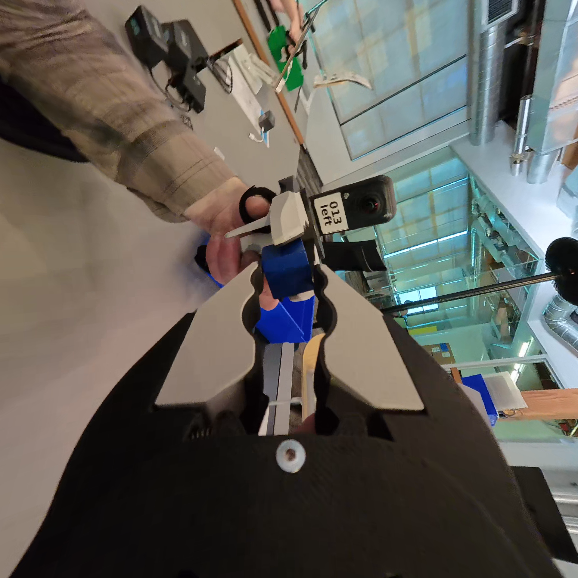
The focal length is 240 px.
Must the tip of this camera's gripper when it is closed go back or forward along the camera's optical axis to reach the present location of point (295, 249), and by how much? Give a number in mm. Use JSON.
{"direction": "back", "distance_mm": 19}

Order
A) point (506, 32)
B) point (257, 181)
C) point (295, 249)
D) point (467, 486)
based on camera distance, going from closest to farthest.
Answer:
point (467, 486) < point (295, 249) < point (257, 181) < point (506, 32)

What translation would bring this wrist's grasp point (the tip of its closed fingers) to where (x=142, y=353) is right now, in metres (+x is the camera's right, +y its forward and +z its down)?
(-0.189, 0.160, 0.098)

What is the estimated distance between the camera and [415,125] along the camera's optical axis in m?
4.41

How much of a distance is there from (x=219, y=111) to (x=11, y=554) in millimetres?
971

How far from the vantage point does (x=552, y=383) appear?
125.16 inches

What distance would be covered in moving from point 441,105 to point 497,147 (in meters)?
1.22

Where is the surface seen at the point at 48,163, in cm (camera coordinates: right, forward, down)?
(-27.2, 27.4, -14.2)

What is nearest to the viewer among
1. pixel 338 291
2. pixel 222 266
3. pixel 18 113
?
pixel 338 291

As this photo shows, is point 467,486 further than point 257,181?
No

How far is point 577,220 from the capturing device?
2.39 metres

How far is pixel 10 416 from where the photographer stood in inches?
7.96

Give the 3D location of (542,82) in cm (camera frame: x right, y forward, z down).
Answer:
(249.0, 237.8, -202.9)

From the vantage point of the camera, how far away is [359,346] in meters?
0.08

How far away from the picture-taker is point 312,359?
14.45 inches

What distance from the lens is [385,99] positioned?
4.13 meters

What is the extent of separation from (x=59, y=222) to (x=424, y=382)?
1.210 ft

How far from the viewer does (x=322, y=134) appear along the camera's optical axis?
454.5cm

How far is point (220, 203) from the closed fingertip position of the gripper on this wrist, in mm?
136

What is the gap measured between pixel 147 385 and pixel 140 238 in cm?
34.9

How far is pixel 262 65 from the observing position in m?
1.15

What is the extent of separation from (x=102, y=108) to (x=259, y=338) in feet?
1.48

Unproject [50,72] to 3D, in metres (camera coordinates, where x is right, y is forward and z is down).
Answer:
(-0.191, 0.195, -0.174)

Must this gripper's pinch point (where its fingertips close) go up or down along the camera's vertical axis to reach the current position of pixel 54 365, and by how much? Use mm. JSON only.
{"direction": "down", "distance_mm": 89}

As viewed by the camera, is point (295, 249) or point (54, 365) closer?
point (295, 249)

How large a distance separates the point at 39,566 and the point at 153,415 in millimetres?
26

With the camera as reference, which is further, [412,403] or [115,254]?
[115,254]
